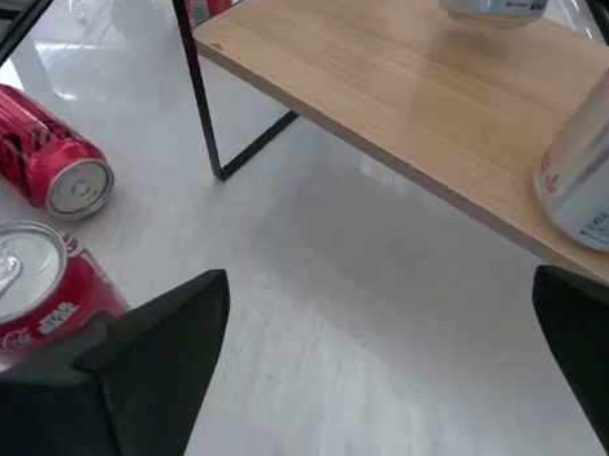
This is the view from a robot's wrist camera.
(1) If you traced a finger across the picture starting from its right side, would it hit the silver can near (507,8) after the red can near (1,126)?
Solution: No.
(2) After mirroring the image horizontally, which of the two has the larger x coordinate, the red can near (1,126) or the silver can near (507,8)?
Solution: The red can.
(3) If you swept your eyes up from the bottom edge of the picture, which of the red can near (1,126) or the silver can near (507,8) would you come to first?
Solution: The red can.
(4) A caption banner slides in from one edge of the photo. From which edge, bottom or top, must it come to cover the red can near (1,126) before the silver can near (507,8)?
Solution: Bottom.
